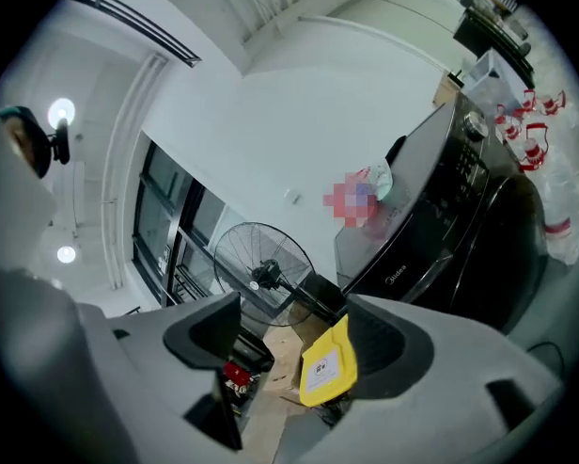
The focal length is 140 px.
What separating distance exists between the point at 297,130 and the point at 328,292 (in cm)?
167.0

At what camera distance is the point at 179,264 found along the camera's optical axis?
212.4cm

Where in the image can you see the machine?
[451, 223]

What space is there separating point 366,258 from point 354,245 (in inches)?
4.69

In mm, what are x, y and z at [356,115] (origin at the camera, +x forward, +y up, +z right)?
(813, 872, 503)

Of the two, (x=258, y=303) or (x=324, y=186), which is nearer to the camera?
(x=324, y=186)

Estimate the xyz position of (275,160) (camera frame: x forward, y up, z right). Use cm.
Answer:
(104.8, 56.7, -11.0)

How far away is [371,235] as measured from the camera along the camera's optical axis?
0.312 meters

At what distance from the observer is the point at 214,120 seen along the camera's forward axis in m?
1.120

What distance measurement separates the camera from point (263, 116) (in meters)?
0.997

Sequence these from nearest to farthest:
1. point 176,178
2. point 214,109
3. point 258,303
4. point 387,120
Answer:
point 387,120
point 214,109
point 258,303
point 176,178

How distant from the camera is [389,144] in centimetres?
79.5

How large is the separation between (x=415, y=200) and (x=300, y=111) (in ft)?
3.806

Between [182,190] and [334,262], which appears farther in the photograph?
[182,190]

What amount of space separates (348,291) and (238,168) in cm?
125.3

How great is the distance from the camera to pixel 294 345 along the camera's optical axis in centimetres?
103.7

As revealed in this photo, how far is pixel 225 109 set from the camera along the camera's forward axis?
107.0 cm

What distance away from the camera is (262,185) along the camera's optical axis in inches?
43.98
